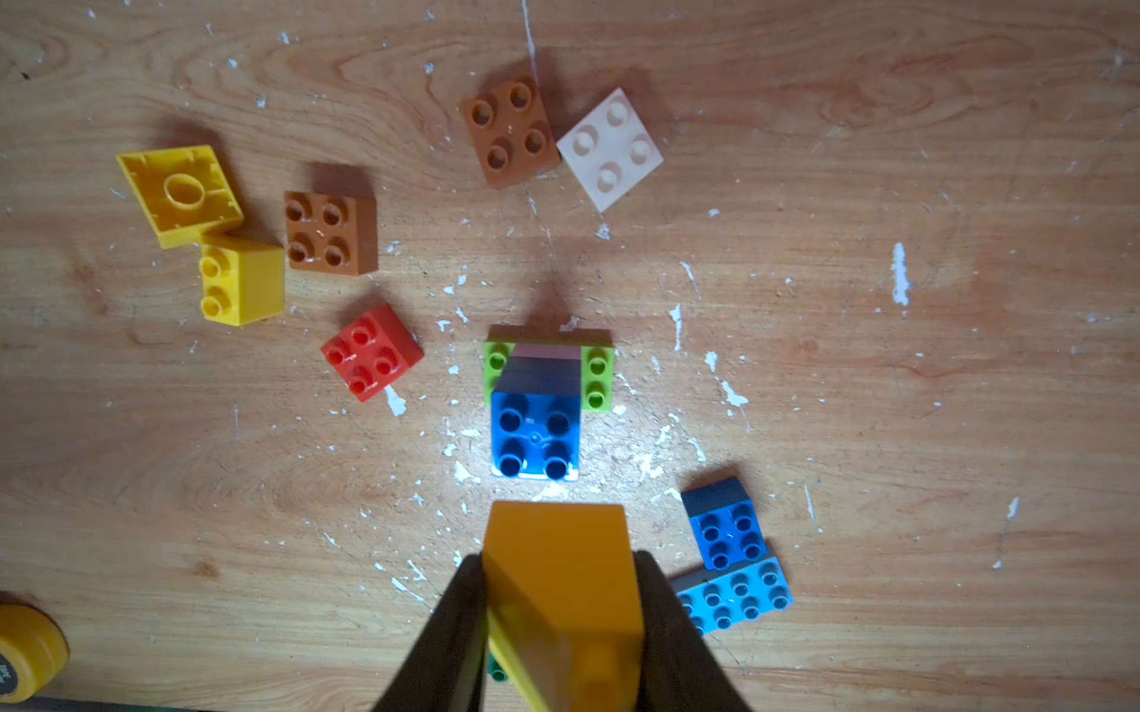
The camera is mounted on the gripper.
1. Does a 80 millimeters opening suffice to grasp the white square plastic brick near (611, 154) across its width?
yep
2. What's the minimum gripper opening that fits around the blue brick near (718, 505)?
31 millimeters
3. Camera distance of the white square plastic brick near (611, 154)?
161 millimeters
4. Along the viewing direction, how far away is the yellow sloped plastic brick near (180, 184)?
174 millimeters
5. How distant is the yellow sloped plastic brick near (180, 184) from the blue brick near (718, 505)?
285 millimeters
